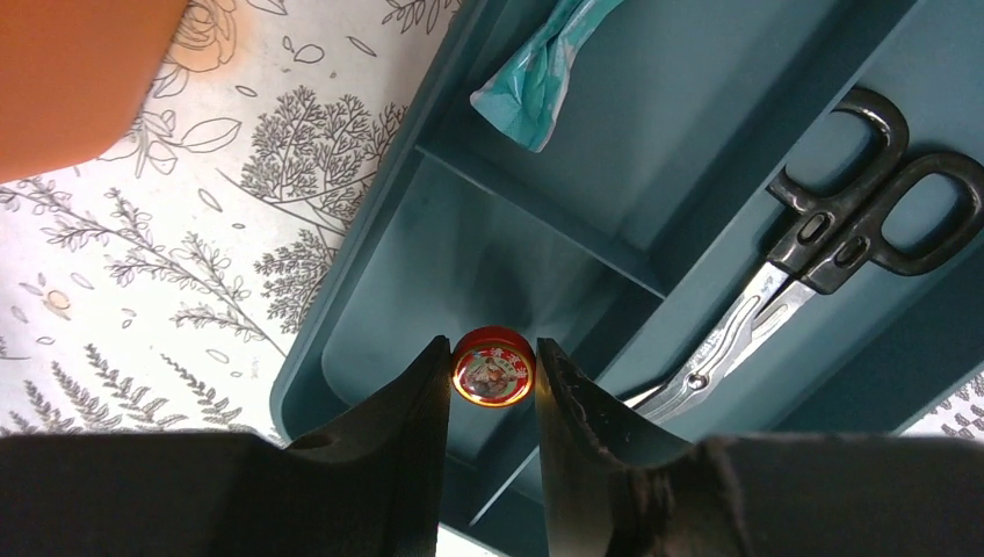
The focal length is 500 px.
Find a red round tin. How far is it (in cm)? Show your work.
Pixel: (493, 353)
Edge pixels: (493, 326), (493, 406)
Size in pixels = 406 − 326 = 80 px
True size ≈ 2.4 cm
Depth = focal length × true size ÷ size in pixels = 500 × 2.4 ÷ 80 = 15.0 cm
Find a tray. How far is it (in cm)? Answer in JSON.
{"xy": [588, 243], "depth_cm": 13.2}
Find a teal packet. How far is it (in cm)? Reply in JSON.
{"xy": [518, 101], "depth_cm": 12.6}
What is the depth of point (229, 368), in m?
0.184
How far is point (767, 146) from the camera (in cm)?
12.2
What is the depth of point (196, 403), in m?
0.192
